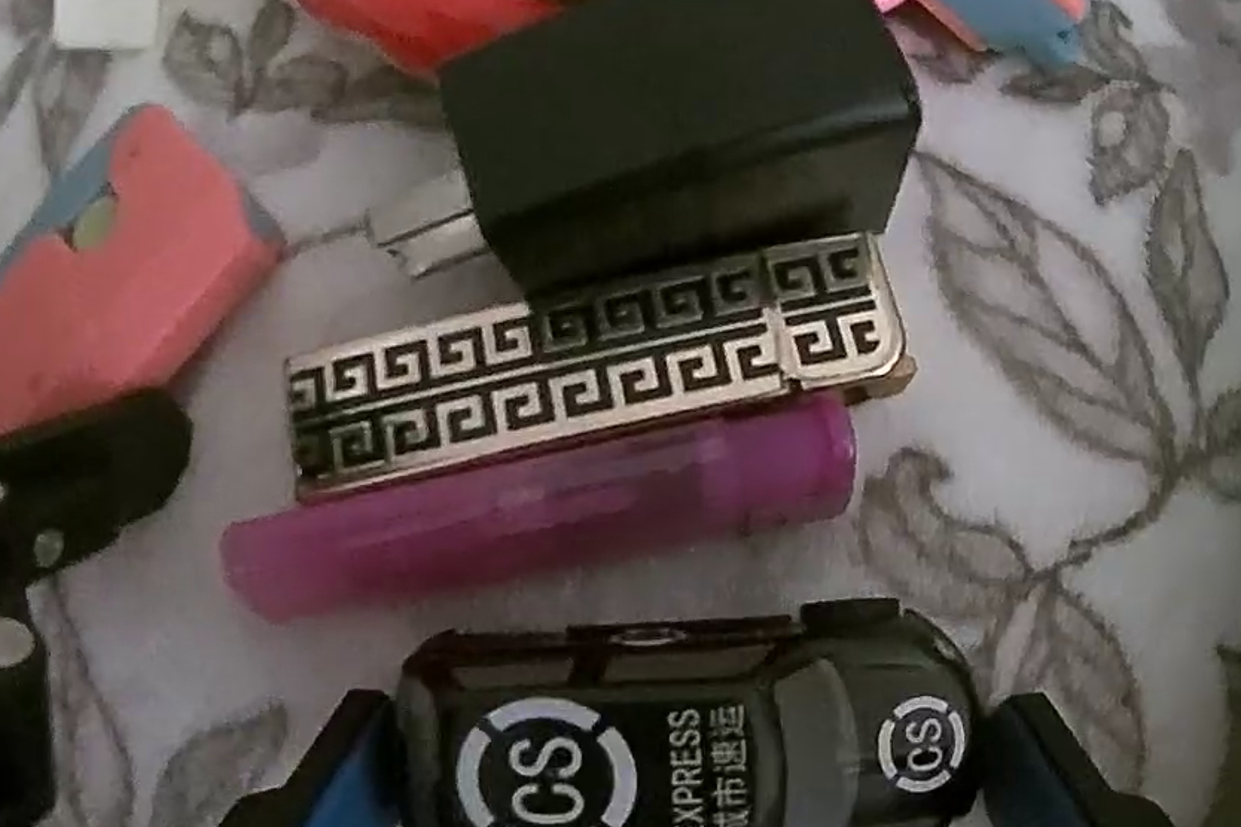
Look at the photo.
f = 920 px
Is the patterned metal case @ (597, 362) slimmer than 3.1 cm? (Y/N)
Y
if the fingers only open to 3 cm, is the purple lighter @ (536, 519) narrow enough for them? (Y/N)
Y
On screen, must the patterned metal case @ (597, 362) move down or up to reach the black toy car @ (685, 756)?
down
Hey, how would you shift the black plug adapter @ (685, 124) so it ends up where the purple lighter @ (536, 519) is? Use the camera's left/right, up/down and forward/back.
1.8 cm to the left, 4.3 cm down, 1.4 cm forward
